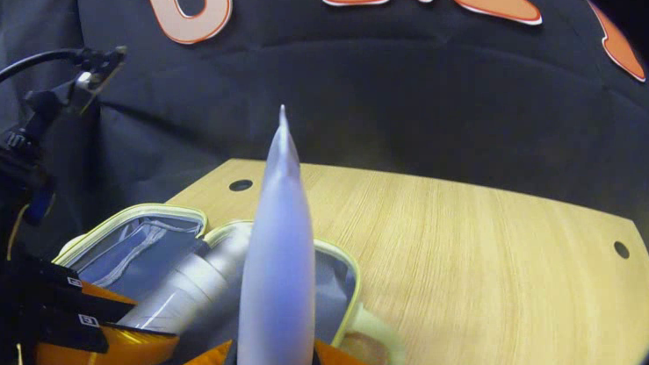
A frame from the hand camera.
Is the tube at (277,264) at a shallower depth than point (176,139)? yep
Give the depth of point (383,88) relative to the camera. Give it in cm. 48.3
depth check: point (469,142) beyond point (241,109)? nope
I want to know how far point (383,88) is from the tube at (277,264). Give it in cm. 46.7
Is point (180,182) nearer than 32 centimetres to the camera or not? nope
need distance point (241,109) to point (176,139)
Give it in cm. 27.1
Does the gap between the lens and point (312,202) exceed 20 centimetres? yep
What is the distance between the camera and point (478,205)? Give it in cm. 48.2
